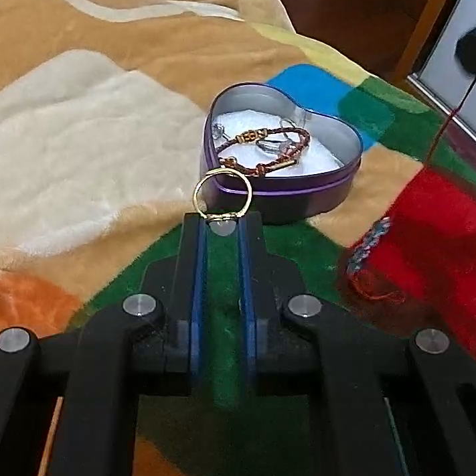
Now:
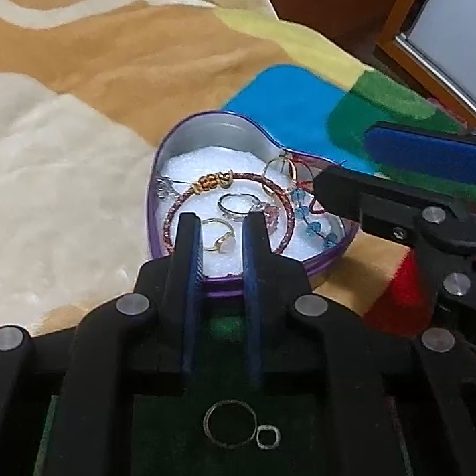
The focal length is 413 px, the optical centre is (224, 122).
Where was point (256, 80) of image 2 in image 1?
[284, 73]
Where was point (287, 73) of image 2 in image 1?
[307, 70]
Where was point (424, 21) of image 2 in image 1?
[435, 60]
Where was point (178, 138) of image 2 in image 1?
[225, 101]
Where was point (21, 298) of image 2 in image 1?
[96, 204]
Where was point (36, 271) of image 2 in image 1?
[110, 186]
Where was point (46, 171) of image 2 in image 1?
[119, 120]
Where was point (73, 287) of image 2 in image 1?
[140, 197]
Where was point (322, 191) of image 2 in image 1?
moved
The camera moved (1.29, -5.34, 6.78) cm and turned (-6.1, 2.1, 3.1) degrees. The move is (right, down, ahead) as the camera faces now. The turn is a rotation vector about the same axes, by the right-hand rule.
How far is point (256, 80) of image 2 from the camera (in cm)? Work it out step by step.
In image 1: (284, 73)
Lens distortion: small
With the camera's turn undone = (284, 73) rotated by (6.1, -2.1, -3.1) degrees = (266, 25)
Parallax in y = 25 - 80 = -55 px
Pixels from centre = 25 - 122 = -97 px
Depth = (focal length * move down - pixels from centre * move ahead) / parallax = (413 * (-5.34) - (-97) * 6.78) / (-55) = (-2205.42 - (-657.66)) / (-55) = -1547.76 / (-55) = 28.1 cm
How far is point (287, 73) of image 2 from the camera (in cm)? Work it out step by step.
In image 1: (307, 70)
Lens distortion: small
With the camera's turn undone = (307, 70) rotated by (6.1, -2.1, -3.1) degrees = (289, 21)
Parallax in y = 21 - 73 = -52 px
Pixels from centre = 21 - 122 = -101 px
Depth = (focal length * move down - pixels from centre * move ahead) / parallax = (413 * (-5.34) - (-101) * 6.78) / (-52) = (-2205.42 - (-684.78)) / (-52) = -1520.64 / (-52) = 29.2 cm
